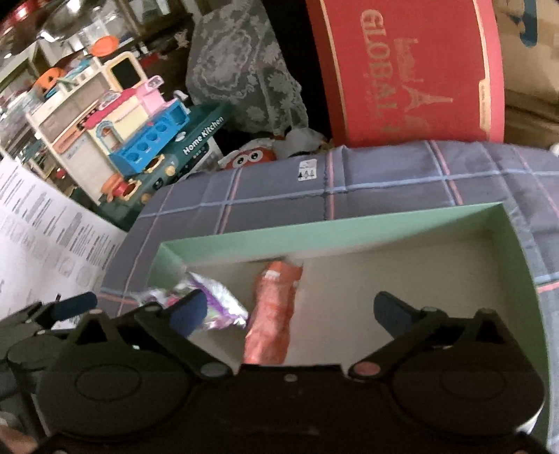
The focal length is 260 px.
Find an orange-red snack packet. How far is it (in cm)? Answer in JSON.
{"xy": [273, 311], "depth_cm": 24.1}
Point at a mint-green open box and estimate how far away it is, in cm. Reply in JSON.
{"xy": [314, 234], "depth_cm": 25.0}
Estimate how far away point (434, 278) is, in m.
0.222
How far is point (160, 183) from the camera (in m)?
0.657
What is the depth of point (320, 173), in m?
0.361
